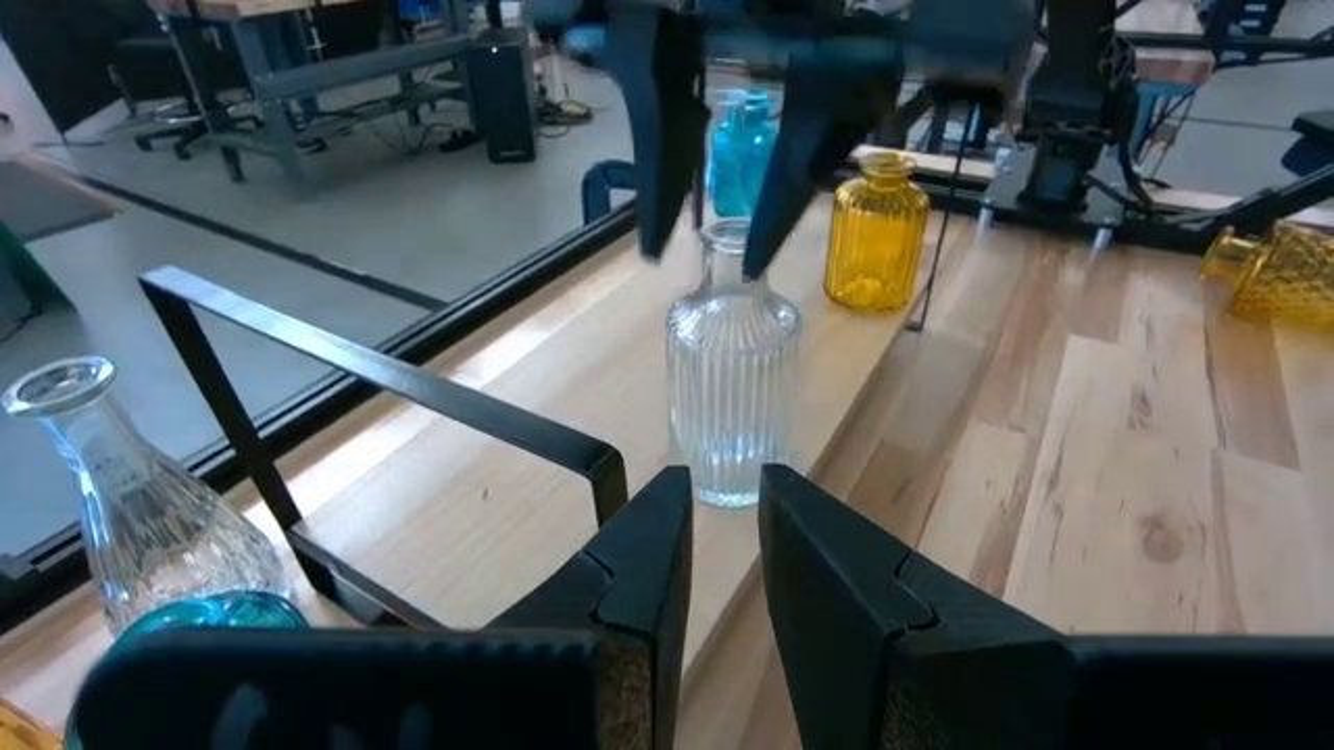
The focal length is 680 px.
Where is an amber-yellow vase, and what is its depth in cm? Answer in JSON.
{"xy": [882, 205], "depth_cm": 43.3}
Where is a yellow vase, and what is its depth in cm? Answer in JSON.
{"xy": [1276, 269], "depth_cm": 50.8}
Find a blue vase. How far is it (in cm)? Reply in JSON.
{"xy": [743, 134], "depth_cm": 63.5}
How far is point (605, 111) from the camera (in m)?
4.438
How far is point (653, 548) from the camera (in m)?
0.075
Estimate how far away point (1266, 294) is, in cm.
51.6
